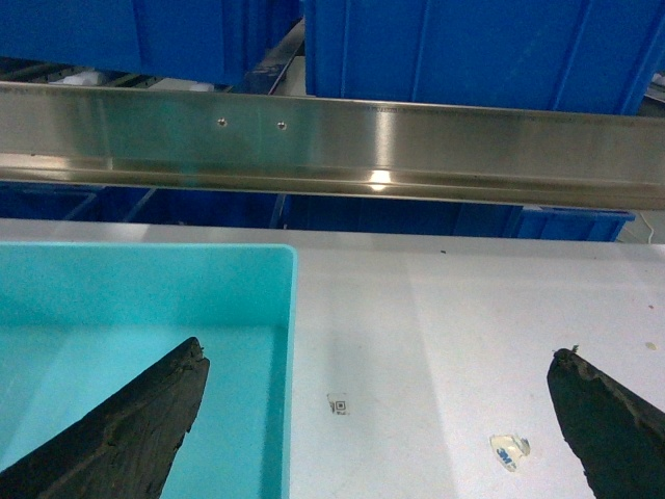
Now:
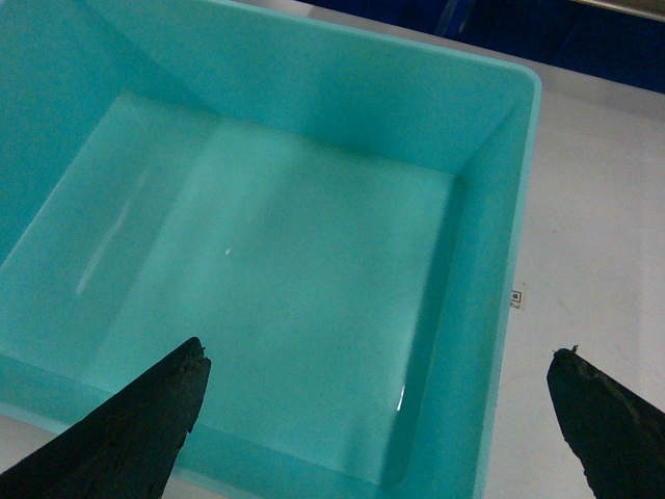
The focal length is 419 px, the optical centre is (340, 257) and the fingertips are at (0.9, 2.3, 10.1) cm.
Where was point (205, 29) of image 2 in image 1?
[49, 264]
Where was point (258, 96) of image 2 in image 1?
[106, 303]
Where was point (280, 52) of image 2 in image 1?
[118, 269]
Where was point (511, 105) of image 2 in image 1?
[286, 269]
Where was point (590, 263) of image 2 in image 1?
[391, 362]
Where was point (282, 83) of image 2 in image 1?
[125, 290]
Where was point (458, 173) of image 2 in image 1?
[276, 322]
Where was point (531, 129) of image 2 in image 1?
[293, 279]
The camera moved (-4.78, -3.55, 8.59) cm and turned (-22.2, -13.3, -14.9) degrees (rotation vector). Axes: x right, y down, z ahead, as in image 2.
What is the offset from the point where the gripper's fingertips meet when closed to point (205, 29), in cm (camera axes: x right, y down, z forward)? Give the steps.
Match in image 1: (49, 264)
Lens distortion: small, but the shift is too small to rely on once the turn is undone
Estimated depth ~ 26.4 cm
Right of the camera ~ -8.6 cm
Down from the camera ~ -14.5 cm
Offset = (right, down, depth) - fingertips = (-8.6, -14.5, 26.4) - (0.9, 2.3, 10.1) = (-9.5, -16.8, 16.3) cm
Between the fingers? no
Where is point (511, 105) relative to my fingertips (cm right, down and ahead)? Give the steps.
Match in image 1: (286, 269)
Lens distortion: small
Corrected for the turn = (286, 269) rotated by (22.2, 13.3, 14.9) degrees = (405, 99)
Disparity in x = 405 - 511 = -106 px
Pixels from centre = 405 - 340 = 65 px
Depth = (focal length * move right - pixels from centre * move ahead) / disparity = (419 * (-4.78) - 65 * 8.59) / (-106) = (-2002.82 - 558.35) / (-106) = -2561.17 / (-106) = 24.2 cm
Right of the camera = (x - centre x) * depth / focal length = (511 - 340) * 24.2 / 419 = 9.9 cm
Down from the camera = (y - centre y) * depth / focal length = (105 - 257) * 24.2 / 419 = -8.8 cm
Offset = (right, down, depth) - fingertips = (9.9, -8.8, 24.2) - (0.9, 2.3, 10.1) = (9.0, -11.1, 14.1) cm
Between the fingers? no
